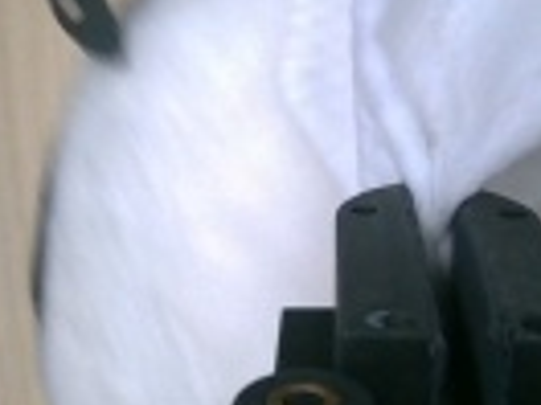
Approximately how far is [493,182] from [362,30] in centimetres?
2.8

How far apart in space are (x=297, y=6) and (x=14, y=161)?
0.525 feet

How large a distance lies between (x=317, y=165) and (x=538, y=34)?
36mm

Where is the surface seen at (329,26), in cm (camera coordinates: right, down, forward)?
(0.9, -2.5, 12.8)

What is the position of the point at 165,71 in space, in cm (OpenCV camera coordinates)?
(-1.6, -2.0, 13.7)

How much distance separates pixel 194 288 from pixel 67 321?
0.087ft

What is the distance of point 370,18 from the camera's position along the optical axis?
0.399 ft

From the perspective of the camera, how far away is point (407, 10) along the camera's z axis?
0.414 feet

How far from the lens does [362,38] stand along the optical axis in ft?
0.39

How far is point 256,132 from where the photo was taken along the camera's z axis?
0.405 feet

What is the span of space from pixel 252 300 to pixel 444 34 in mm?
46

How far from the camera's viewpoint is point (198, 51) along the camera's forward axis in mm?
136

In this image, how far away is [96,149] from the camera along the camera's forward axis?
0.455 ft

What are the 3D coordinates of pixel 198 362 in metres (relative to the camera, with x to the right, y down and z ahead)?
(-0.009, 0.022, 0.122)

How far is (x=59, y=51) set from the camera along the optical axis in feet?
0.91

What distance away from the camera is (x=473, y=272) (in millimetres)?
88

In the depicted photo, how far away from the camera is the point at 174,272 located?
0.409 ft
